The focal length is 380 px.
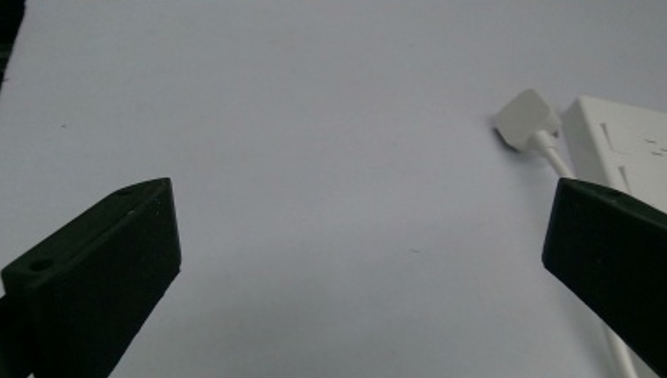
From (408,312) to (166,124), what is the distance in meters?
0.19

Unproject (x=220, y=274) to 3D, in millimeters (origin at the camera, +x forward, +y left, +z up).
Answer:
(192, 57, -43)

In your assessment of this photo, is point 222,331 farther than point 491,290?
No

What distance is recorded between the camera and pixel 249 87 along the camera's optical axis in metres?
0.29

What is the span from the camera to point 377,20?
375 mm

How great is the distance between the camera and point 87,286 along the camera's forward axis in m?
0.06

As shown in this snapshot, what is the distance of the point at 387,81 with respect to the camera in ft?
1.03

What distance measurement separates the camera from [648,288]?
69 millimetres

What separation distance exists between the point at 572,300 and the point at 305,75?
23.9cm

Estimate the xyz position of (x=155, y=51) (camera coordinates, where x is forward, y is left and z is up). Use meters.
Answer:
(0.300, 0.141, 0.109)

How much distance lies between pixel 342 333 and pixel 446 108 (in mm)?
200

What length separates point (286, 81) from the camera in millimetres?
298

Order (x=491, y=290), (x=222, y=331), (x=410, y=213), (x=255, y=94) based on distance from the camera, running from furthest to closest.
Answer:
(x=255, y=94) > (x=410, y=213) > (x=491, y=290) > (x=222, y=331)

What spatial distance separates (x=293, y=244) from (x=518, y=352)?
126 mm

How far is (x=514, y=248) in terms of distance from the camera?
0.22m

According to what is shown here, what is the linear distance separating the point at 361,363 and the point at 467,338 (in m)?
0.06

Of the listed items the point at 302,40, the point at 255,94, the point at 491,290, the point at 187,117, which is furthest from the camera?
the point at 302,40

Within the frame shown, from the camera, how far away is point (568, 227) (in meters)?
0.08

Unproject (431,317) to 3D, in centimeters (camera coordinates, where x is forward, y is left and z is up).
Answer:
(19.1, -4.9, -6.5)

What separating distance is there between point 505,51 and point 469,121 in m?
0.13

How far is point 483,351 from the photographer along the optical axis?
18.3cm

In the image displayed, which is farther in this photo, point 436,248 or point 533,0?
point 533,0
